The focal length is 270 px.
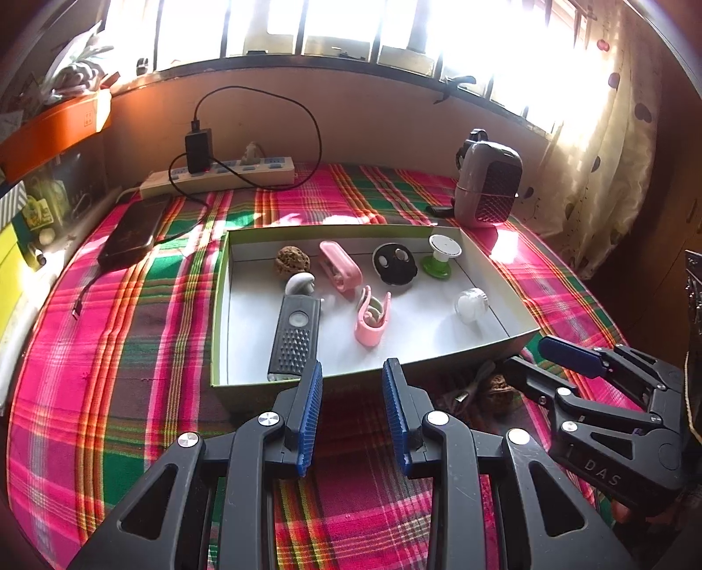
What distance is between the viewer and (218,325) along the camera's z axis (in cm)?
15.2

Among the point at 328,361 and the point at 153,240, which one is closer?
the point at 328,361

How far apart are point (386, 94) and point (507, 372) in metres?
0.508

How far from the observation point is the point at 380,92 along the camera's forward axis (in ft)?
1.316

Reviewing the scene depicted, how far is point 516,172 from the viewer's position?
12.44 inches

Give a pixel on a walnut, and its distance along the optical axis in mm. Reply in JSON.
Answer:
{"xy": [292, 259], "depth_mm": 209}

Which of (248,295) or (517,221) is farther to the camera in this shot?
(517,221)

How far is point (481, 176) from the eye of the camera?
1.005 ft

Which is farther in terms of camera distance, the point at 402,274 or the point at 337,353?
the point at 402,274

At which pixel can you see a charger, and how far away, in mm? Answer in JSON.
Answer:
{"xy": [198, 151], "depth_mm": 318}

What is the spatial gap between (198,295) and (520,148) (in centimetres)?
76.9

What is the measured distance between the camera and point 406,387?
96mm

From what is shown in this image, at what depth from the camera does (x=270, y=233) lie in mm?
226

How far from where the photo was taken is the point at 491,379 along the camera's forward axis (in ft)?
0.542

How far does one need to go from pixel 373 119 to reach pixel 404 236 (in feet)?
1.098

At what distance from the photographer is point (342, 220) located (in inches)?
12.49

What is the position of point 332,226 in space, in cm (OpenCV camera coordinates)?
(-1.7, -6.5, 23.9)

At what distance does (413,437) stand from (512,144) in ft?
2.418

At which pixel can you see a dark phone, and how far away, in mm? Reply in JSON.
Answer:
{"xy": [134, 233], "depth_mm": 235}

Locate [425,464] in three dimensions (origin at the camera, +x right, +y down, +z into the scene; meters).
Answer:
(0.021, 0.047, 0.064)
